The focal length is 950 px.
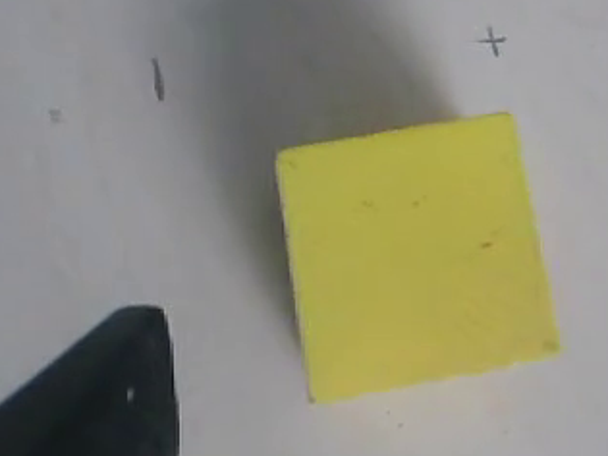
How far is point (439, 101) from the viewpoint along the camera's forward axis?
29.6 centimetres

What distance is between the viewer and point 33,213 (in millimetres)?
299

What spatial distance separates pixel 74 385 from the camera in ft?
0.319

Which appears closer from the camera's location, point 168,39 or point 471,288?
point 471,288

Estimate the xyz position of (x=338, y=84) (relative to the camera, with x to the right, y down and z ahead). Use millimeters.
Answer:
(11, -45, 298)

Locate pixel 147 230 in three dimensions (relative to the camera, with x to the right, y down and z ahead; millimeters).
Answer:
(-46, 0, 296)

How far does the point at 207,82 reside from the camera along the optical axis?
0.301 metres

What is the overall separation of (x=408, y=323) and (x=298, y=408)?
72mm

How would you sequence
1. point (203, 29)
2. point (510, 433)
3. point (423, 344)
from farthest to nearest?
point (203, 29), point (510, 433), point (423, 344)

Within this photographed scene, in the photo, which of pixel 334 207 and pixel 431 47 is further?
pixel 431 47

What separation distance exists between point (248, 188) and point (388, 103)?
2.00 inches

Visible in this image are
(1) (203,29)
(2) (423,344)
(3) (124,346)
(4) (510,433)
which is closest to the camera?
(3) (124,346)

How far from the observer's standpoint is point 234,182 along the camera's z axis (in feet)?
0.972

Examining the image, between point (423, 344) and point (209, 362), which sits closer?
point (423, 344)

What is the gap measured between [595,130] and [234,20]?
120 millimetres

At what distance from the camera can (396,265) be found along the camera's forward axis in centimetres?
22.9

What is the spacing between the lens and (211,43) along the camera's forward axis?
30.2 centimetres

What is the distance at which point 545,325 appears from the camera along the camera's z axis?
0.225m

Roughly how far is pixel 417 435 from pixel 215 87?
121mm

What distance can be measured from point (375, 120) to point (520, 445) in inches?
4.15

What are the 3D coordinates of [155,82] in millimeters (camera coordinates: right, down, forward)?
(-46, -46, 302)

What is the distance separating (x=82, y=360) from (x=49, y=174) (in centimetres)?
20.9

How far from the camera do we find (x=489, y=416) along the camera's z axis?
0.283 metres
